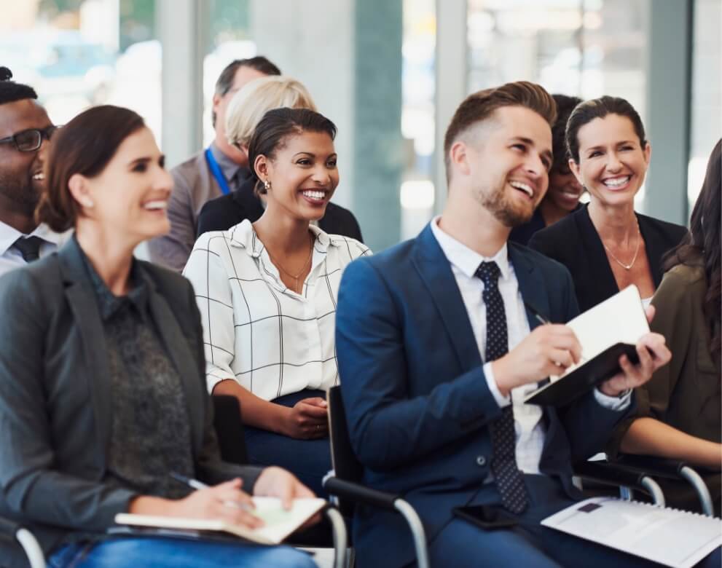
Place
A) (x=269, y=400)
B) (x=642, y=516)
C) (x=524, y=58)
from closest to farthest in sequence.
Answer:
1. (x=642, y=516)
2. (x=269, y=400)
3. (x=524, y=58)

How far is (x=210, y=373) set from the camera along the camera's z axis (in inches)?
193

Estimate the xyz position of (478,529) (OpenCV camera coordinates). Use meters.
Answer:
(0.25, 0.52, 3.71)

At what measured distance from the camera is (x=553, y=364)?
3.54m

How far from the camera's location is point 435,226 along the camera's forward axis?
165 inches

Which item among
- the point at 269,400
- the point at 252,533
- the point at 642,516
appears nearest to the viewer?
the point at 252,533

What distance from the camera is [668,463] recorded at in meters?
4.27

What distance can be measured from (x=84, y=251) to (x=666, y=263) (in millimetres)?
1830

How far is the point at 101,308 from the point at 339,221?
2.94 m

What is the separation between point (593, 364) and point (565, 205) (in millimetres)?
3044

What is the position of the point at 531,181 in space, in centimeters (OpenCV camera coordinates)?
(40, -24, 409)

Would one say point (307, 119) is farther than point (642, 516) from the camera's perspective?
Yes

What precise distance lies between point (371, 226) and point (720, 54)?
8.03ft

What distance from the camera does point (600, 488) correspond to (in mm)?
4810

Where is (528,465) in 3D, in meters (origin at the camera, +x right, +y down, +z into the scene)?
(0.38, 0.42, 4.01)

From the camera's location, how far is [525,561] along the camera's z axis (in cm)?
354

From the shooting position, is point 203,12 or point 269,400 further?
point 203,12

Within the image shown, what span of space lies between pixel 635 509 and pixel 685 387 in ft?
2.20

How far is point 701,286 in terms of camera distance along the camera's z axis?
4.60m

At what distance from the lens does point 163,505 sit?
322 centimetres

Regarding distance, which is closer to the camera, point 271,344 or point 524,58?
point 271,344

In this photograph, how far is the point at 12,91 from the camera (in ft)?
17.5

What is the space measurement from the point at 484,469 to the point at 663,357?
0.46 meters
